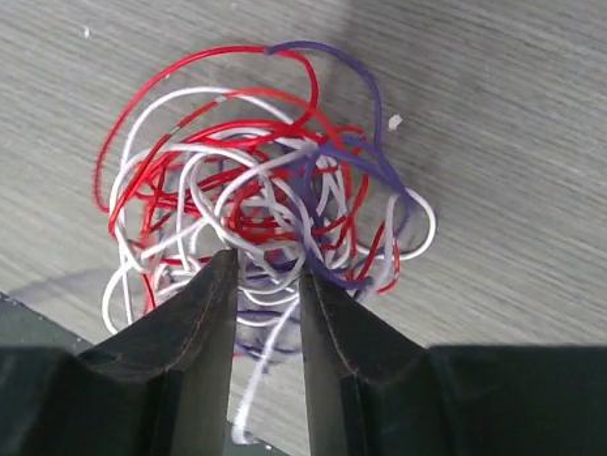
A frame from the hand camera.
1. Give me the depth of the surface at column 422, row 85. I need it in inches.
6 in
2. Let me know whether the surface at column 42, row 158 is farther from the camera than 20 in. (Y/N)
N
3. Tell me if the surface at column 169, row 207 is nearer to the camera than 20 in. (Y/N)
Y
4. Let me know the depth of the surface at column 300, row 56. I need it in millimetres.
156 mm
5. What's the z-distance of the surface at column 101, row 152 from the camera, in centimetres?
20 cm
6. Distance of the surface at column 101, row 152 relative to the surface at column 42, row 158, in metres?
0.04 m
